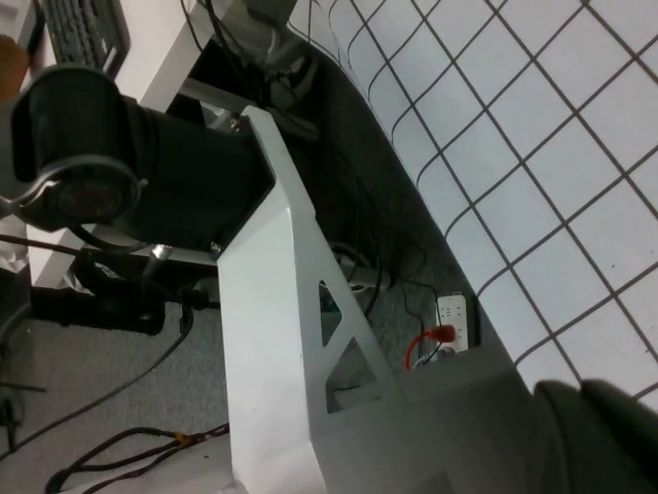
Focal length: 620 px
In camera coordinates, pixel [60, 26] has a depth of 92.3 cm.
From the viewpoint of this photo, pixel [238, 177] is 45.9 cm away.
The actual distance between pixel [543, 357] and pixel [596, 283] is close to 5.1 cm.
